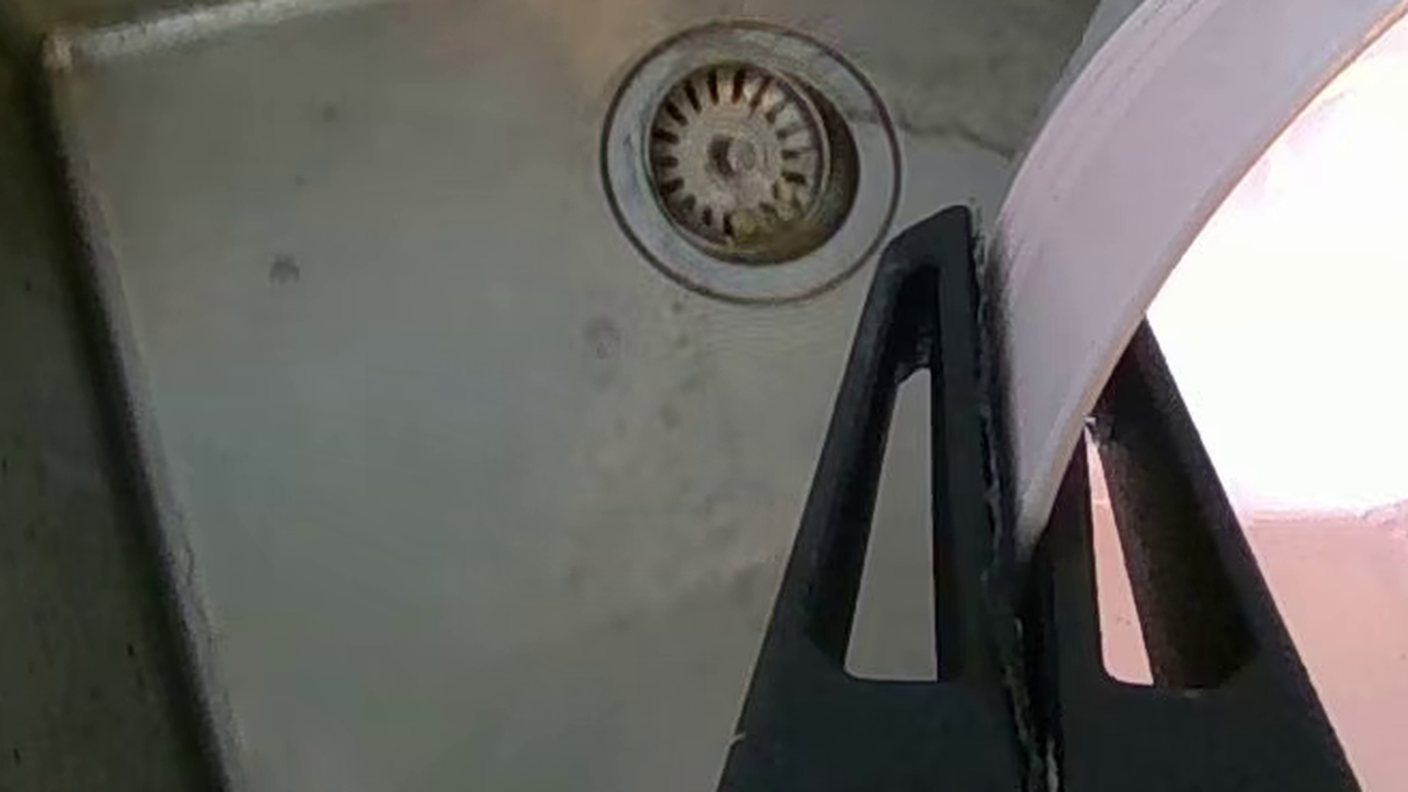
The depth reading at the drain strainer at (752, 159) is 54.0 centimeters.
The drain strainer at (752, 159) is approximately 11.3 centimeters in width.
